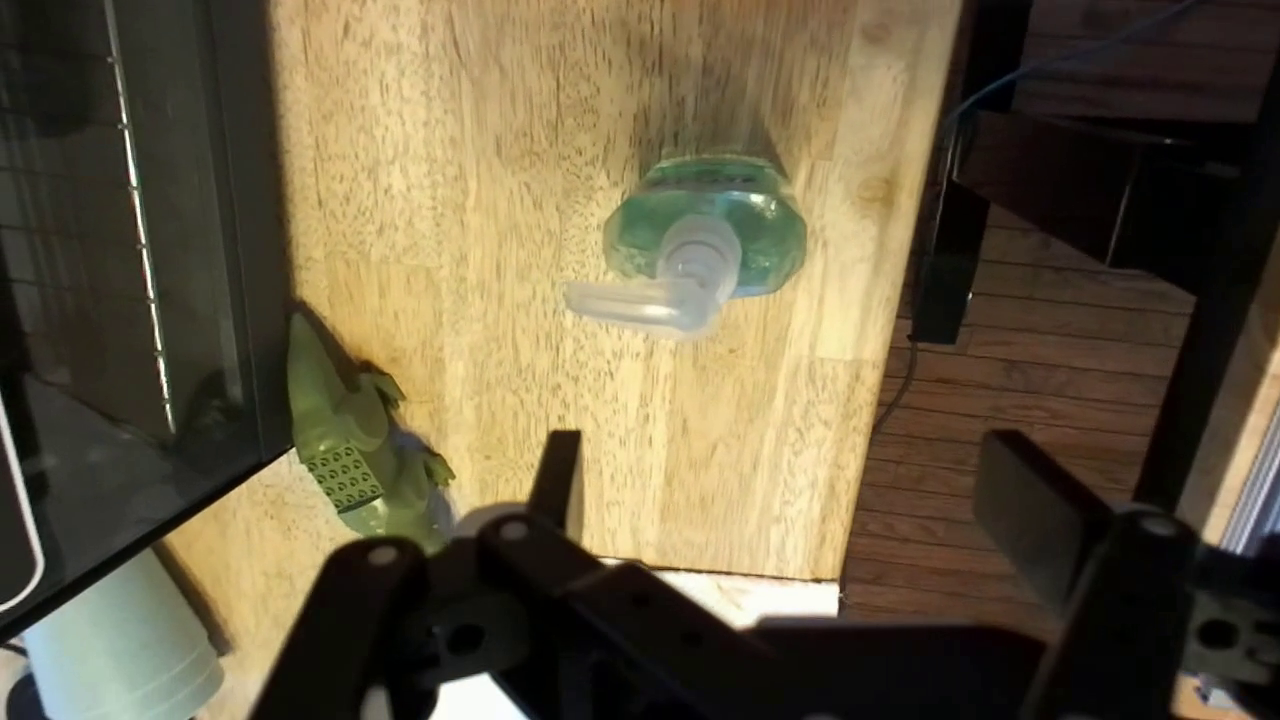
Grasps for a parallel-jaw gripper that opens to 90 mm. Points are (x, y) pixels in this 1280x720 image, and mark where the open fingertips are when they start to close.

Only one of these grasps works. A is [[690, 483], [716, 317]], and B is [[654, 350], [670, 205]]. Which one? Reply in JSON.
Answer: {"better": "B", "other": "finger_hits_object"}

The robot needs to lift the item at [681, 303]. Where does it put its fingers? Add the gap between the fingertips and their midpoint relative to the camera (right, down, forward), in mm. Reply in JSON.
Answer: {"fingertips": [[650, 341], [654, 219]], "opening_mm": 39, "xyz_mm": [2, -25, 225]}

